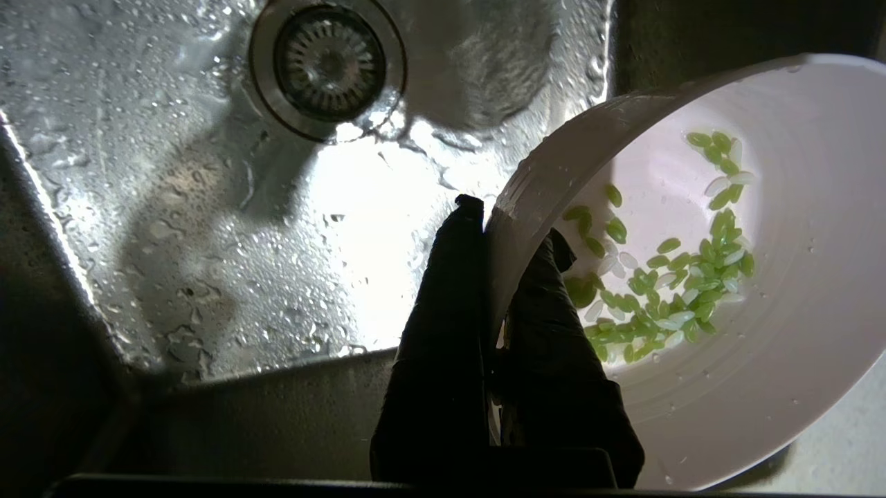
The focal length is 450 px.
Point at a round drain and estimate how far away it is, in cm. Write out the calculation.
Position in the image: (324, 47)
Edge pixels: (252, 71), (403, 71)
Apparent span = 403 − 252 = 151 px
True span ≈ 12.0 cm
Depth = focal length × true span / apparent span = 450 × 12.0 / 151 = 35.8 cm
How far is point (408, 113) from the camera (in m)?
0.383
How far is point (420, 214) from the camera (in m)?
0.423
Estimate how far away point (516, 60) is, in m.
0.371
